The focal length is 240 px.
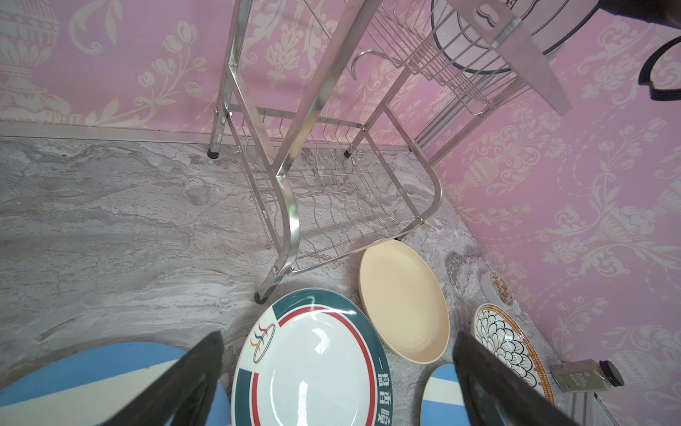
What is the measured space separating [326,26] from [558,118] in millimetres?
628

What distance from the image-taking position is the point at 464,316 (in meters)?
0.510

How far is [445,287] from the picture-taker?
0.530 metres

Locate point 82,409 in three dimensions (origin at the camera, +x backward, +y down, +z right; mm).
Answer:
(-190, 150, -204)

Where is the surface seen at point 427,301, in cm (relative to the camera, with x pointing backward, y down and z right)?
(-47.3, 17.0, 17.7)

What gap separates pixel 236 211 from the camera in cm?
35.8

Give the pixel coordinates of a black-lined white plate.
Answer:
(472, 44)

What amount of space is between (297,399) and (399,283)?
0.258 m

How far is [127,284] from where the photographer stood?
24.8 centimetres

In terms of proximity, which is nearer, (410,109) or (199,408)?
(199,408)

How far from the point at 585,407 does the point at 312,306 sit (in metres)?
0.729

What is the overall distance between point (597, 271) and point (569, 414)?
316mm

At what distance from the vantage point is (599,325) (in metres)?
0.602

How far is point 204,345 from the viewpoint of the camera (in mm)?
82

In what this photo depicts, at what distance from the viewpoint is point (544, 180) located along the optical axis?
2.107 ft

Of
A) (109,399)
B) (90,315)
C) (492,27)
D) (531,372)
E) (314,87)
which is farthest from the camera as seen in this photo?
(531,372)

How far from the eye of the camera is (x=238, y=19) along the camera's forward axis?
26.3 centimetres

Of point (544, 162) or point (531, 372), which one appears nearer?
point (531, 372)
